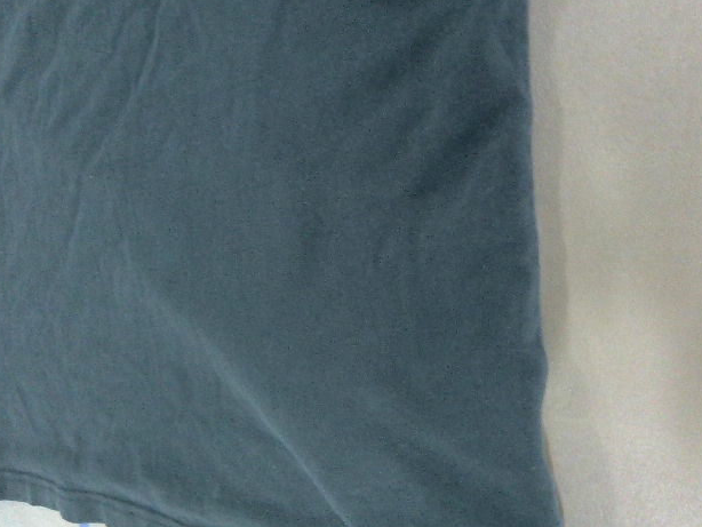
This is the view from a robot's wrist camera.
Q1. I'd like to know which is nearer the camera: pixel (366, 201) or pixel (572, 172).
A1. Looking at pixel (366, 201) and pixel (572, 172), what sits nearer the lens is pixel (572, 172).

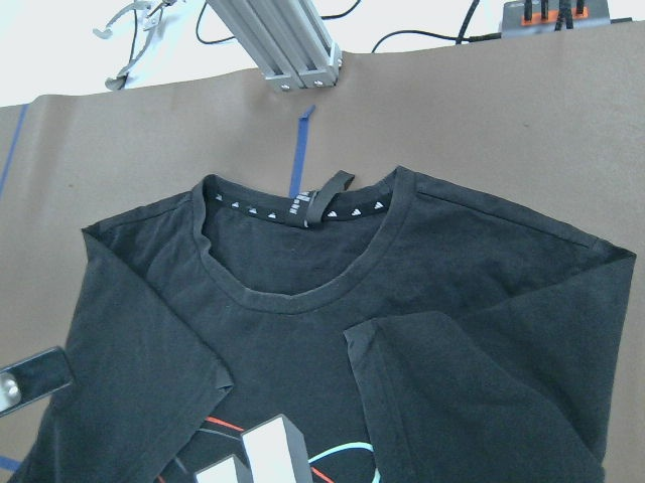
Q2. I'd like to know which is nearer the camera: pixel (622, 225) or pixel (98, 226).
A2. Looking at pixel (622, 225) and pixel (98, 226), what sits nearer the lens is pixel (622, 225).

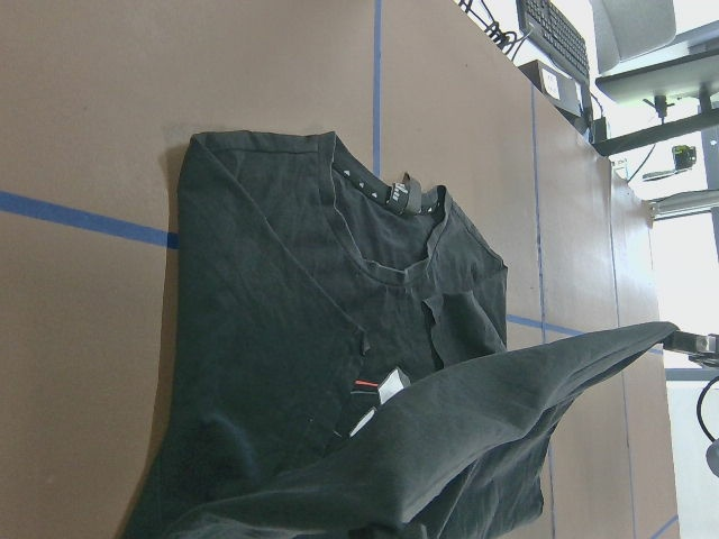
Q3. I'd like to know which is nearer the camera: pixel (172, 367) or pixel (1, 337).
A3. Looking at pixel (172, 367) and pixel (1, 337), what sits nearer the lens is pixel (1, 337).

